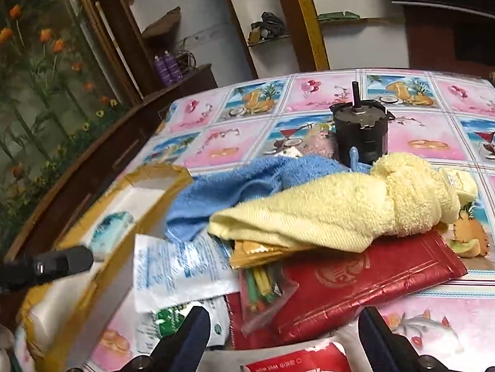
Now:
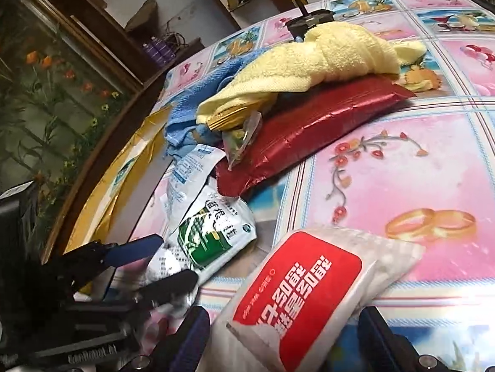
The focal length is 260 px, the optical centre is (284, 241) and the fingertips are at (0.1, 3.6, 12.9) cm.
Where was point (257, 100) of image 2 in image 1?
[301, 247]
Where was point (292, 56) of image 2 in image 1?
[360, 204]
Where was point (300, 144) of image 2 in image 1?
[340, 319]
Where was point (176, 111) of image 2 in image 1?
[183, 200]
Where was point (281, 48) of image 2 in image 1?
[346, 181]
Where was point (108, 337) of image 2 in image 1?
out of view
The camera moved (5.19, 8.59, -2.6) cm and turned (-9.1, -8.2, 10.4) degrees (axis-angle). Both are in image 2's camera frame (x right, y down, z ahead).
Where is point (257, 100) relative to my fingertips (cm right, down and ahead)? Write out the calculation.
In image 1: (301, 247)
Lens distortion: too large to triangulate
Depth ≈ 18.2 cm
Right of the camera ≈ -2.1 cm
Down from the camera ≈ -11.1 cm
Offset = (right, down, depth) − fingertips = (-2.1, -11.1, 18.2) − (0.1, 3.6, 12.9) = (-2.2, -14.7, 5.3) cm
Between the fingers? no
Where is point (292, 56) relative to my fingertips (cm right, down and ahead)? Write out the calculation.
In image 1: (360, 204)
Lens distortion: large, but it has little effect on this depth
Without the rotation = (360, 204) rotated by (9.1, 8.2, -10.4) degrees = (394, 139)
Shift in x = 394 − 292 = 102 px
Pixels from centre = 394 − 284 = 110 px
Depth = (focal length × move right − pixels from centre × move ahead) ÷ shift = (260 × 5.19 − 110 × (-2.6)) ÷ 102 = (1349.4 − (-286)) ÷ 102 = 1635.4 ÷ 102 = 16.0 cm
Right of the camera ≈ 0.6 cm
Down from the camera ≈ -14.0 cm
Offset = (right, down, depth) − fingertips = (0.6, -14.0, 16.0) − (0.1, 3.6, 12.9) = (0.5, -17.6, 3.1) cm
Between the fingers? no
